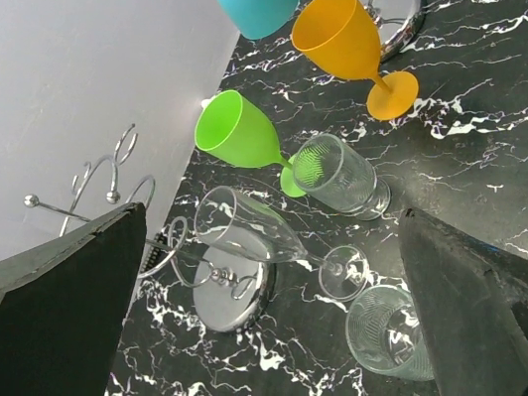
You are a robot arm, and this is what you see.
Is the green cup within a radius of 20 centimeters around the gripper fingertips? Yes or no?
No.
